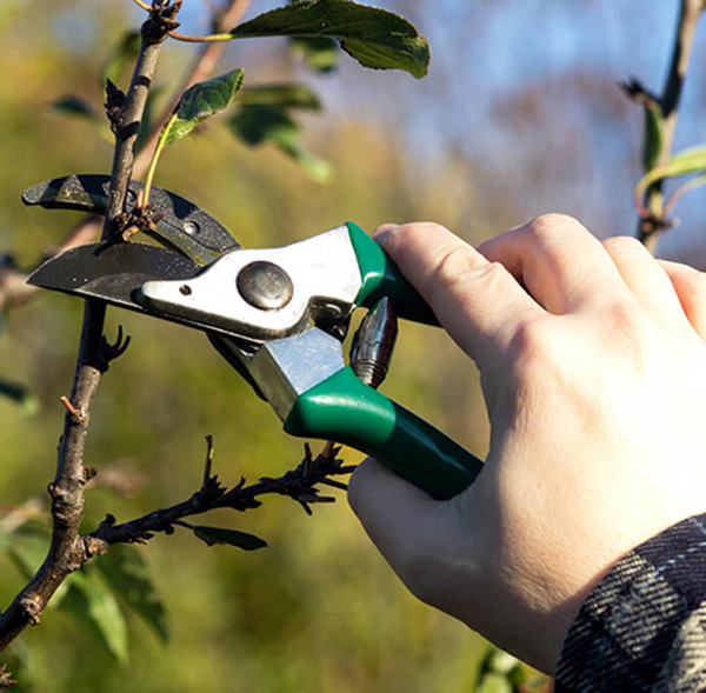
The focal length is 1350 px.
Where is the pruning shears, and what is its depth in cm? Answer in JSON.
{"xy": [266, 317], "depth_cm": 46.3}
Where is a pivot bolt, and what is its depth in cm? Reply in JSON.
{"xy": [265, 285], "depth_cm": 46.7}
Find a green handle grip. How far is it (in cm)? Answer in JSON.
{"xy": [384, 433], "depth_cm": 43.5}
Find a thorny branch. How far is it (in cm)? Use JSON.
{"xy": [226, 498], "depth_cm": 42.1}
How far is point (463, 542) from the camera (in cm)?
40.0
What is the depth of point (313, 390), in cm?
43.4
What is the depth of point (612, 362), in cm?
41.4
